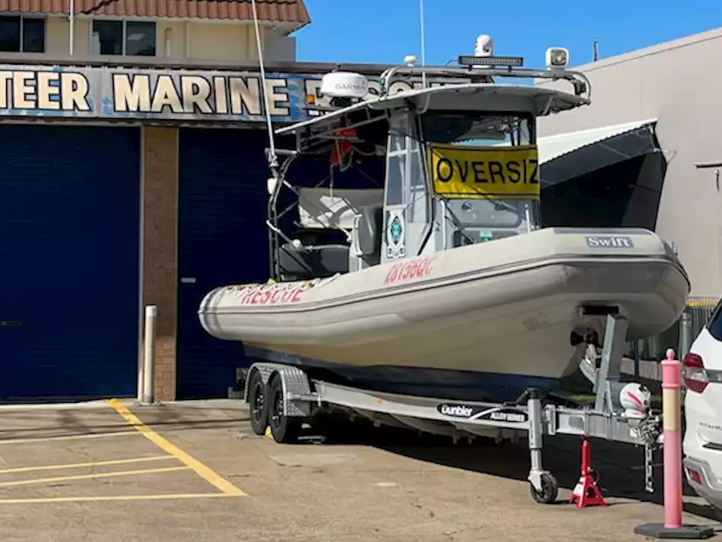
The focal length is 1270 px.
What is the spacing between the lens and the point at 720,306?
6946 millimetres

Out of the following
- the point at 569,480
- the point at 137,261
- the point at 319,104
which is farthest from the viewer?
the point at 137,261

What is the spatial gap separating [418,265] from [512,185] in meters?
1.51

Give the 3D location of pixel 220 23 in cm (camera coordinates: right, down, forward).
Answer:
(-240, -422, 2158)

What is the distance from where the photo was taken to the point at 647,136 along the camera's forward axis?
1842 cm

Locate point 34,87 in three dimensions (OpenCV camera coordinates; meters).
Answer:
(-3.89, -2.18, 15.00)

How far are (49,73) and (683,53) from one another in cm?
877

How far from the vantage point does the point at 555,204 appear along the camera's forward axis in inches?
710

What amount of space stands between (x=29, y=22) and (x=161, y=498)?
1434 cm

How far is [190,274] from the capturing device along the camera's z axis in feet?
52.5

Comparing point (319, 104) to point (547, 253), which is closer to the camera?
point (547, 253)

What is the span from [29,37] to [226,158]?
7115 mm

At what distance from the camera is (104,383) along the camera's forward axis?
15.8m

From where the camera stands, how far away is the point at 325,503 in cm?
909

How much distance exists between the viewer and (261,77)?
15.6m

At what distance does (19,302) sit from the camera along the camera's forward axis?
15570mm

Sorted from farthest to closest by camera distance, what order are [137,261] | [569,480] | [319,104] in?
[137,261] → [319,104] → [569,480]

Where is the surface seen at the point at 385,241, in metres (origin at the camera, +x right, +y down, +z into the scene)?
(0.21, -0.25, 10.94)

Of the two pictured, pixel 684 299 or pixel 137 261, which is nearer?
pixel 684 299

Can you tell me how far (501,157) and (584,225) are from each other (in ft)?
25.0

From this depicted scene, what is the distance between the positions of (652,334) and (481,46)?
3.18 meters

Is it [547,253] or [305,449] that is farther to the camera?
[305,449]

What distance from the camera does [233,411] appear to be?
14928 mm
